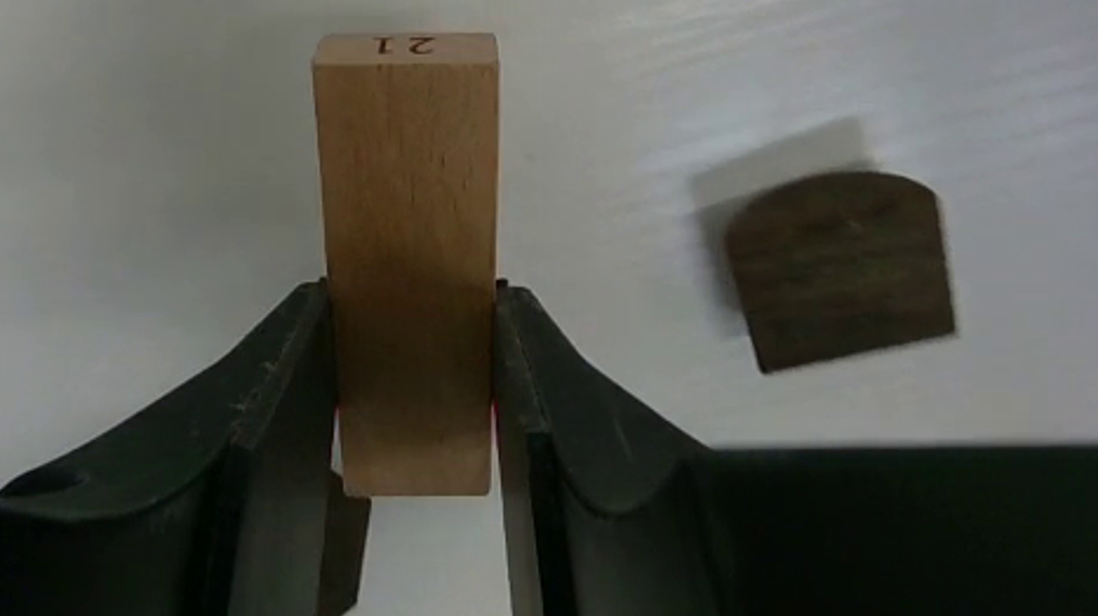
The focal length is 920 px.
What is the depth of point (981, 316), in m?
0.18
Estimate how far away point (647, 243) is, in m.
0.18
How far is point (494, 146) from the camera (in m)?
0.12
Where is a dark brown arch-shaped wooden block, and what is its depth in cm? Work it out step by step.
Pixel: (835, 255)
Opposite edges: (736, 286), (941, 243)
Size in pixels = √((941 - 736)² + (286 - 243)²) = 209 px
Real size ≈ 3.5 cm
Depth = focal length · real size / size in pixels = 920 · 3.5 / 209 = 15.4 cm
